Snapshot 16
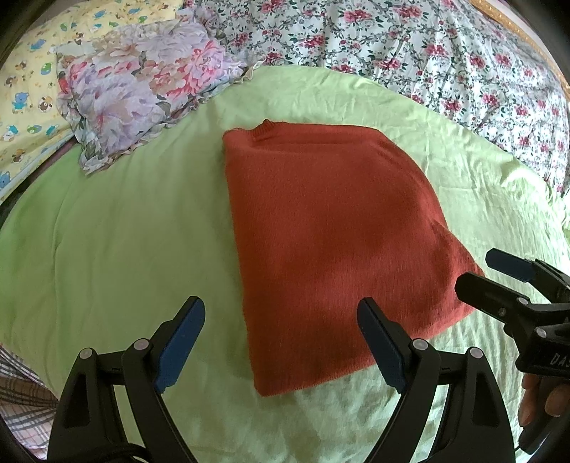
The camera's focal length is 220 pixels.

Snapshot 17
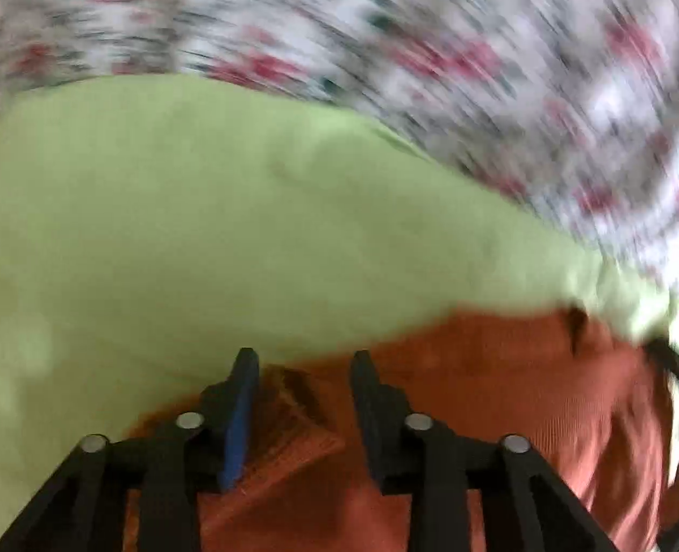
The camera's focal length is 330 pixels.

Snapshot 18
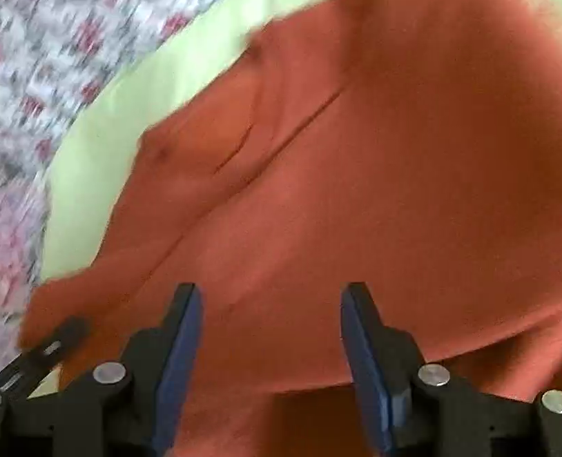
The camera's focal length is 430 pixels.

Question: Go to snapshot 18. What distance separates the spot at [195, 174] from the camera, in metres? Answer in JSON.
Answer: {"value_m": 0.333}

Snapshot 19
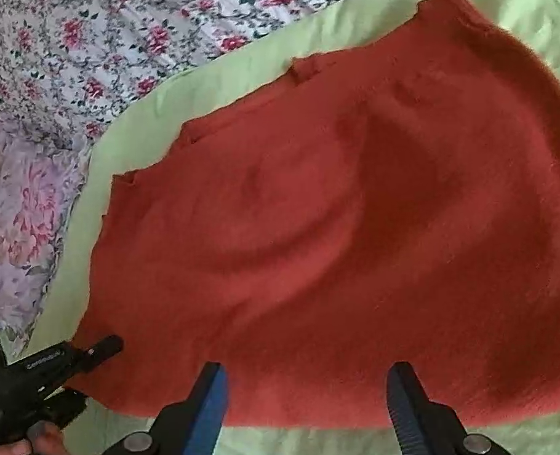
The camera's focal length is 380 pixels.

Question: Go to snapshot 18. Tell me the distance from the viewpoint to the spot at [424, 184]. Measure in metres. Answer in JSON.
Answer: {"value_m": 0.190}

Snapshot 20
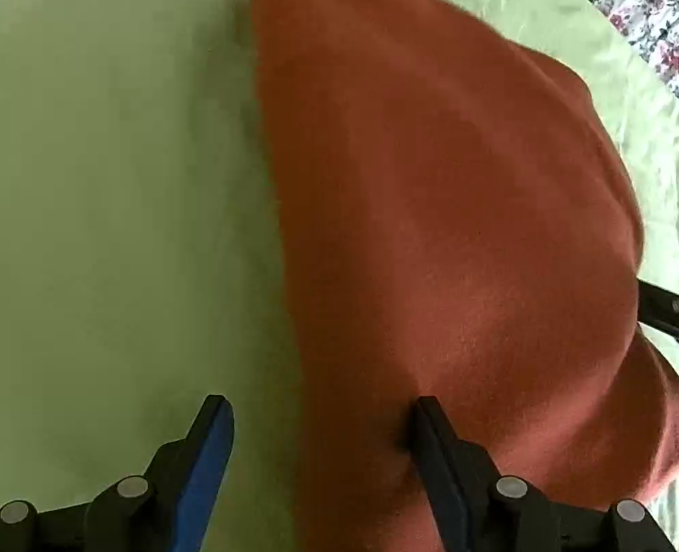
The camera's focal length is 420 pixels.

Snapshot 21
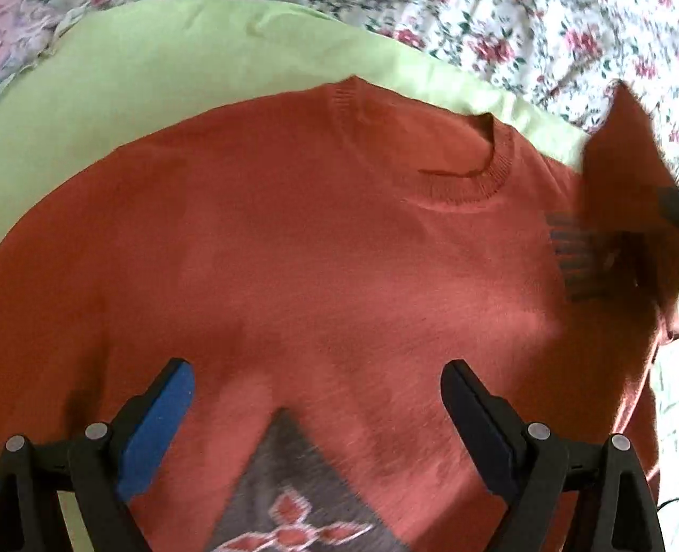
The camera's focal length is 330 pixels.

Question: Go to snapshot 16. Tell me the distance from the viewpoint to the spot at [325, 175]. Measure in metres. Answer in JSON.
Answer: {"value_m": 0.205}

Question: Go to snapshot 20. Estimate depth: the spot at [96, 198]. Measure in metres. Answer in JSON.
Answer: {"value_m": 0.130}

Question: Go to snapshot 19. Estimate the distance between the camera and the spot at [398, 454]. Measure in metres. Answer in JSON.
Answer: {"value_m": 0.155}

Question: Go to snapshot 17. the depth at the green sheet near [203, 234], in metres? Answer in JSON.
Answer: {"value_m": 0.156}

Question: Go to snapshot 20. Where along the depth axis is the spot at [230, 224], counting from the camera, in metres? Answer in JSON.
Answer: {"value_m": 0.147}

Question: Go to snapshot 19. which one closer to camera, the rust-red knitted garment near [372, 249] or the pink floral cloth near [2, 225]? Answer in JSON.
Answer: {"value": "rust-red knitted garment"}

